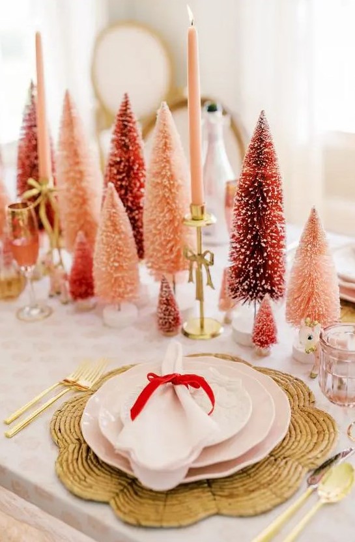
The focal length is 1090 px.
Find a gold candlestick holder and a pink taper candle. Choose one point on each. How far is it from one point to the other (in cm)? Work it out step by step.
Gold candlestick holder: pixel (197, 266), depth ≈ 171.1 cm
Pink taper candle: pixel (193, 115), depth ≈ 161.9 cm
Difference in the image plane ≈ 22.3 cm
Depth difference = 171.1 - 161.9 = 9.2 cm
Distance = √(difference in the image plane² + depth difference²) = √(22.3² + 9.2²) = 24.1 cm
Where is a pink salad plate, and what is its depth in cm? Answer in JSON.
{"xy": [210, 456], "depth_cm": 139.8}
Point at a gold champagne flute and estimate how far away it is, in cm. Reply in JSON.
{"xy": [26, 255], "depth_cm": 180.6}
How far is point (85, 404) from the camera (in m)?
1.542
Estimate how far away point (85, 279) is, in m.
1.851
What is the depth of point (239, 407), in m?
1.470
